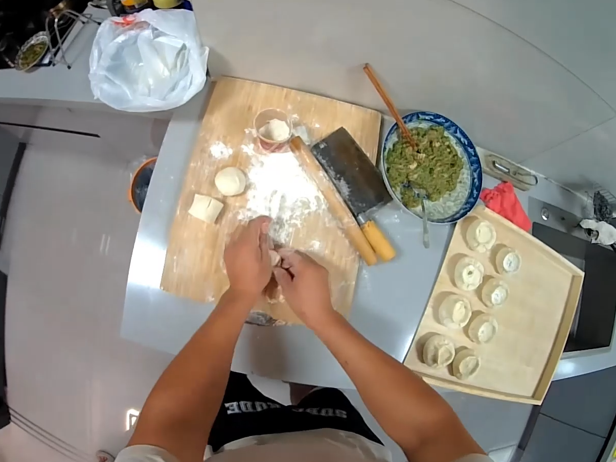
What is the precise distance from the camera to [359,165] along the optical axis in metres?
0.606

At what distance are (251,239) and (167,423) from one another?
31.4 centimetres

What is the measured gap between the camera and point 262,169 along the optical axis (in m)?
0.585

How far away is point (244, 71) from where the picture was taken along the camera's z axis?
585 mm

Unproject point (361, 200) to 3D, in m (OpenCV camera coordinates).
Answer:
(0.103, -0.058, 0.596)

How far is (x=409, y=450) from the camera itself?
0.344 m

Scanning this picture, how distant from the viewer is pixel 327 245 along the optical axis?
58.4cm

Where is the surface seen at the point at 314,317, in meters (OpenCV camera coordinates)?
(0.010, 0.133, 0.470)

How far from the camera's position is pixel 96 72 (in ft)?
1.642

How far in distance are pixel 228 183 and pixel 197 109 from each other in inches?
7.75

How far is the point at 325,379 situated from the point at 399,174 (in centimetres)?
45.0

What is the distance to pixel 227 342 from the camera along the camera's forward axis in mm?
416

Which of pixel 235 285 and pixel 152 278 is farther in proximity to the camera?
pixel 152 278

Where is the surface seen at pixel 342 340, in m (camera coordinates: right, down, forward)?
(0.051, 0.164, 0.448)

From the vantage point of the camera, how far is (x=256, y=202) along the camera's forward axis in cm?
57.7

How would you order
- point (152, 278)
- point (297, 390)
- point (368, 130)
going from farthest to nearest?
point (297, 390), point (368, 130), point (152, 278)

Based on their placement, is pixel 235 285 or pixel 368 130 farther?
pixel 368 130

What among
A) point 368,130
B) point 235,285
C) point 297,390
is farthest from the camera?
point 297,390

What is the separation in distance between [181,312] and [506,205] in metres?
0.763

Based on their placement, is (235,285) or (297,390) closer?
(235,285)

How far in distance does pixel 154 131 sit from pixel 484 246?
114.2 cm

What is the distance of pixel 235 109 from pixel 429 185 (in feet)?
1.430

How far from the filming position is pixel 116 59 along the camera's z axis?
50.8cm
